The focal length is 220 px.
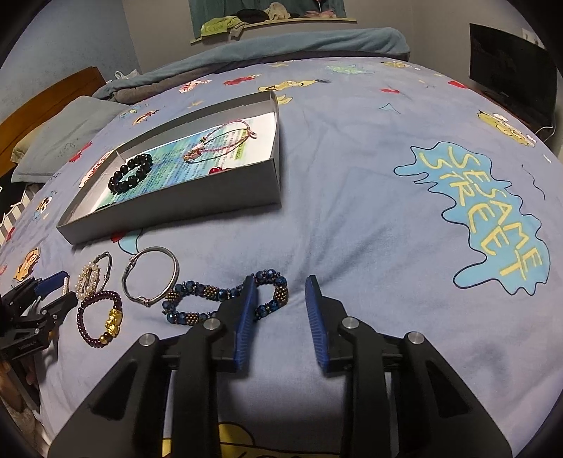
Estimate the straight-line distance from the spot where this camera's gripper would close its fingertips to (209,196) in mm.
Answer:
79

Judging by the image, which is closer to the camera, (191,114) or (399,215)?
(399,215)

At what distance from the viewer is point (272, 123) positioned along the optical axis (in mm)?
242

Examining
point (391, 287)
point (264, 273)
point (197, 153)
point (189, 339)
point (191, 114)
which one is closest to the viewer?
point (189, 339)

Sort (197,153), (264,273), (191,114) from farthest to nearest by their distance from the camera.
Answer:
(191,114) → (197,153) → (264,273)

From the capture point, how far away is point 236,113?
0.872 ft

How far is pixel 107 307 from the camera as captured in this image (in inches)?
4.50

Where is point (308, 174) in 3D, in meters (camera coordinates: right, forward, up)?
(0.023, 0.163, 0.043)

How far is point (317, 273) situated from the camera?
0.358 feet

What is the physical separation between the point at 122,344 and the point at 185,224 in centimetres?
9.9

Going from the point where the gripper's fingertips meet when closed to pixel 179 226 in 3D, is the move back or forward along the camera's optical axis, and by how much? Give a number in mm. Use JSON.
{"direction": "forward", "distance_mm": 26}

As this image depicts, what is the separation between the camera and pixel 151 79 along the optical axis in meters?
0.813

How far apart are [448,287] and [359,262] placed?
0.178ft

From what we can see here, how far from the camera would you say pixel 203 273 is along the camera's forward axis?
0.405ft

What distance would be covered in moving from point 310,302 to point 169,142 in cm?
31.8

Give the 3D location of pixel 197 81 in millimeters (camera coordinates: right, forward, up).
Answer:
(-352, 733, 649)

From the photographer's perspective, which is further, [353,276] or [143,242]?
[143,242]

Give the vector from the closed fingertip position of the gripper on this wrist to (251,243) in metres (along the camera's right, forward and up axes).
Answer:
(-0.018, 0.003, 0.028)

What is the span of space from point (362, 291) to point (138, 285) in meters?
0.141

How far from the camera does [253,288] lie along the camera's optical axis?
0.342 feet

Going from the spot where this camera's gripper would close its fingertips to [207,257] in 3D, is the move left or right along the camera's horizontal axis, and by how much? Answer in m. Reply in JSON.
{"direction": "left", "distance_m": 0.046}

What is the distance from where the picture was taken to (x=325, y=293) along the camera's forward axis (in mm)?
101

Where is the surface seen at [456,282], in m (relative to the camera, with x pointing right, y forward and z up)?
(0.096, 0.085, -0.028)

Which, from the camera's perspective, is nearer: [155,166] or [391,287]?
[391,287]

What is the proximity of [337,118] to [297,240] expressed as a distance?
0.602 feet

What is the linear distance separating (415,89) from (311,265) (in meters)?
0.451

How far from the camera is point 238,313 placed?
82 millimetres
